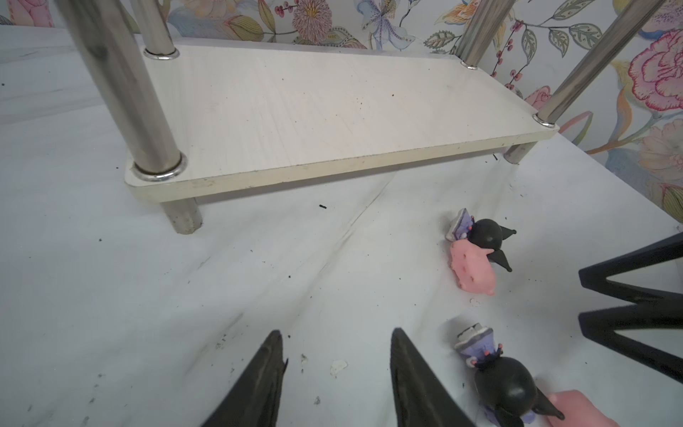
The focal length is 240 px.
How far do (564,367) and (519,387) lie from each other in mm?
88

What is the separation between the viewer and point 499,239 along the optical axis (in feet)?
0.77

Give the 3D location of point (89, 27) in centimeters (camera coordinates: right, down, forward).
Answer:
(-10.4, -7.0, 10.0)

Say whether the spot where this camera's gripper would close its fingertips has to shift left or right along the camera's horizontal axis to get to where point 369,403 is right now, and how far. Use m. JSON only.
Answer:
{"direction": "right", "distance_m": 0.022}

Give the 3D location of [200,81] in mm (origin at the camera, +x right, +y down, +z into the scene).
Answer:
(-132, -113, 230)

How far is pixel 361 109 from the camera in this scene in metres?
0.26

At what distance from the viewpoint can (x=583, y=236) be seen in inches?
12.29

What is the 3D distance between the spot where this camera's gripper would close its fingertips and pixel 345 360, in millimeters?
95

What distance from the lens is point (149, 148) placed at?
144mm

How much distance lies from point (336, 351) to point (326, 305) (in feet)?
0.10

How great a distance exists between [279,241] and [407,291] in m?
0.12

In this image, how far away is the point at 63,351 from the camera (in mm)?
146

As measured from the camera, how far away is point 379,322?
0.19 m

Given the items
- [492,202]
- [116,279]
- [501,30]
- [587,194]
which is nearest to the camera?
[116,279]

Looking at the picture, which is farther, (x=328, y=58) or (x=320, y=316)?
(x=328, y=58)

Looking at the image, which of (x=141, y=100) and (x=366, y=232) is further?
(x=366, y=232)

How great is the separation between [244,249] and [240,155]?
2.98 inches

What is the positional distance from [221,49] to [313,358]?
313mm

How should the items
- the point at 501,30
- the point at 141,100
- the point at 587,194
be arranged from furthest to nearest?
the point at 501,30, the point at 587,194, the point at 141,100

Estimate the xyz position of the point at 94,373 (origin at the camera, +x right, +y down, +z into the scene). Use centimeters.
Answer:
(-14.5, 9.3, 14.2)

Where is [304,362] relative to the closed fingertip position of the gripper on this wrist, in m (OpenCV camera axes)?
(-0.023, 0.051, 0.073)

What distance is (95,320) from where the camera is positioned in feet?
0.52

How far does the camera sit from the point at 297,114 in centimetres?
22.9

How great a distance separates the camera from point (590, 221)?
1.093ft

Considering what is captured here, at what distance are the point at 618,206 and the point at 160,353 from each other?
0.60 metres

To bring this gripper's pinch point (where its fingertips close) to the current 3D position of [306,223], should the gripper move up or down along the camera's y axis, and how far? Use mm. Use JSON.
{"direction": "up", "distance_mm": 36}
